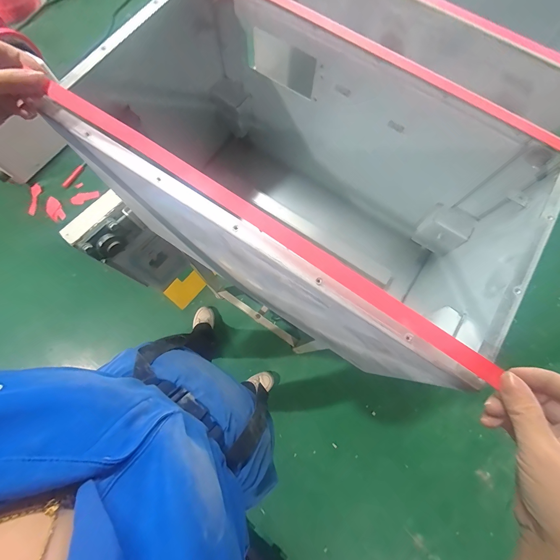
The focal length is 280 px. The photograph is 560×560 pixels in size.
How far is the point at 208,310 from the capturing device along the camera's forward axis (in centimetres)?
124.9

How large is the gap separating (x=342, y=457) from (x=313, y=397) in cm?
29.2

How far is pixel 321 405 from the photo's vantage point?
48.02 inches

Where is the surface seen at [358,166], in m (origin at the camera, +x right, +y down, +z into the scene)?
(0.146, -0.211, 0.522)

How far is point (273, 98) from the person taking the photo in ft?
1.693

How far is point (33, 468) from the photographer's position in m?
0.163

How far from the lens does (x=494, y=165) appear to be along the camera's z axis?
37.9 centimetres

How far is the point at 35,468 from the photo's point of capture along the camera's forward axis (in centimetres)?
16.4

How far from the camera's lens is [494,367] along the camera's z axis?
22.5cm

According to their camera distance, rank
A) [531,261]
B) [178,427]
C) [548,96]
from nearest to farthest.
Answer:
[178,427] < [531,261] < [548,96]

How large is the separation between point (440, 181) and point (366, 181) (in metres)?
0.130

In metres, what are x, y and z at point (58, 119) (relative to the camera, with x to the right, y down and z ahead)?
(-0.238, -0.173, 0.302)

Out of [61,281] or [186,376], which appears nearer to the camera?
[186,376]

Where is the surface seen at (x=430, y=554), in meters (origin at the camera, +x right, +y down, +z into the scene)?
(0.540, 0.988, 1.012)

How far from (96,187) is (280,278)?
567 millimetres

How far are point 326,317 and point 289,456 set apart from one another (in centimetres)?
110.4

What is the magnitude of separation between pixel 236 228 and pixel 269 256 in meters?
0.042

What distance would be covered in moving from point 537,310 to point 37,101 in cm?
207.9

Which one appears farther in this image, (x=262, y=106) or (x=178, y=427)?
(x=262, y=106)

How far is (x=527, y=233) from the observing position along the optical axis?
312 millimetres

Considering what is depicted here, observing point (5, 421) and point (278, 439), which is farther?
point (278, 439)

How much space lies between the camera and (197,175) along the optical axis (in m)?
0.272

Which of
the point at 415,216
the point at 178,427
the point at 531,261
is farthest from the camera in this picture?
the point at 415,216
